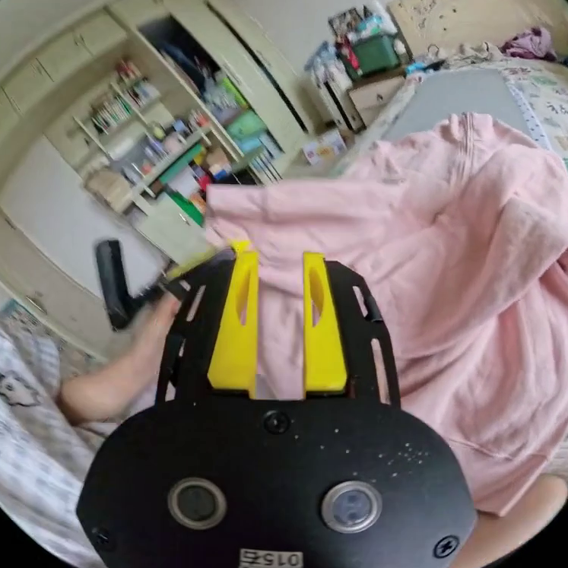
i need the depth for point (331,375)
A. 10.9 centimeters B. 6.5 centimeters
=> B
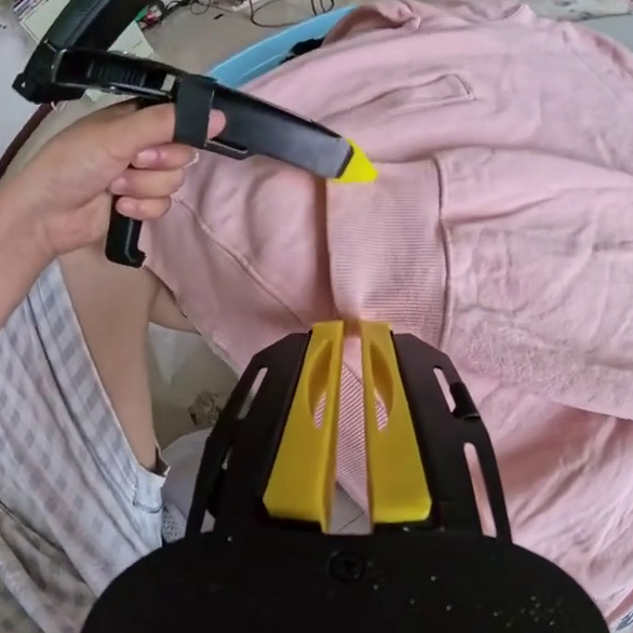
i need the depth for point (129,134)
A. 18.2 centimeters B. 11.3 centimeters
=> B
